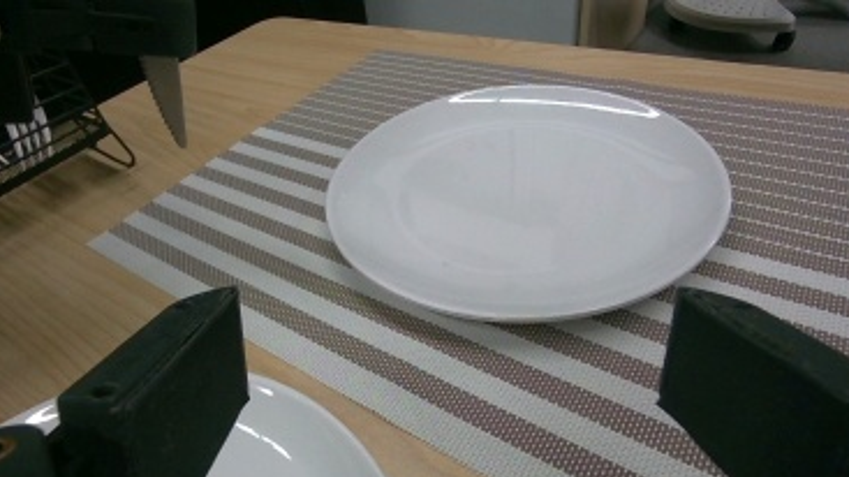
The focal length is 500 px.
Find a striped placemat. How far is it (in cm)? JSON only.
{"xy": [528, 399], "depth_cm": 19.1}
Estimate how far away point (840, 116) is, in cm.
29.1
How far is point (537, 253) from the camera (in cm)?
24.0
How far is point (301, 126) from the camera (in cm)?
37.4
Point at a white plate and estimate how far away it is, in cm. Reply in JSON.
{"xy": [528, 202], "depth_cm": 26.9}
